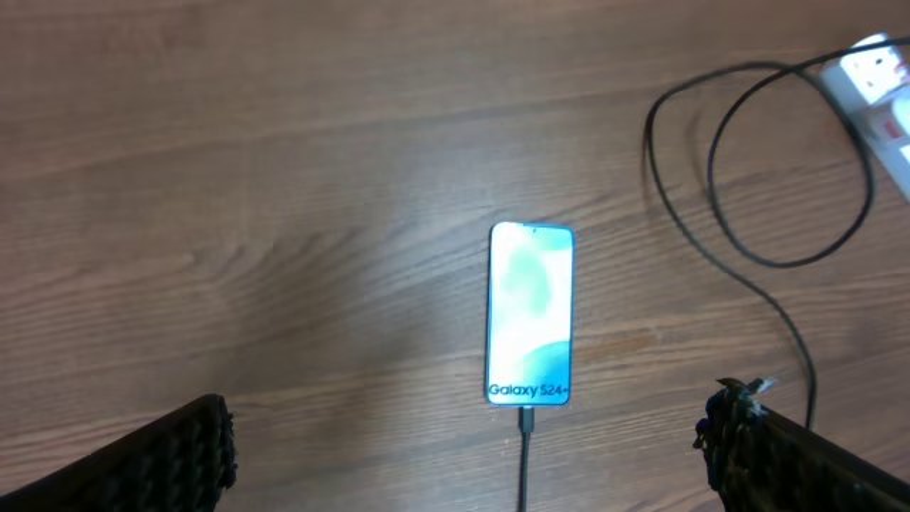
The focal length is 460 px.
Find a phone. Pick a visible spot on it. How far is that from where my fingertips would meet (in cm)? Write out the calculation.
Where the fingertips would meet: pixel (451, 420), depth ≈ 9.5 cm
Phone: pixel (532, 248), depth ≈ 41.0 cm
Ahead = object depth - fingertip depth = 41.0 - 9.5 = 31.5 cm
Right of the fingertips ≈ 6.8 cm
Down from the fingertips ≈ -4.1 cm
Total distance = sqrt(ahead^2 + right^2 + down^2) = sqrt(31.5^2 + 6.8^2 + (-4.1)^2) = 32.5 cm
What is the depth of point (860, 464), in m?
0.066
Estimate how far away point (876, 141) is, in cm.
46.0
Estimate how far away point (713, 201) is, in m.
0.444
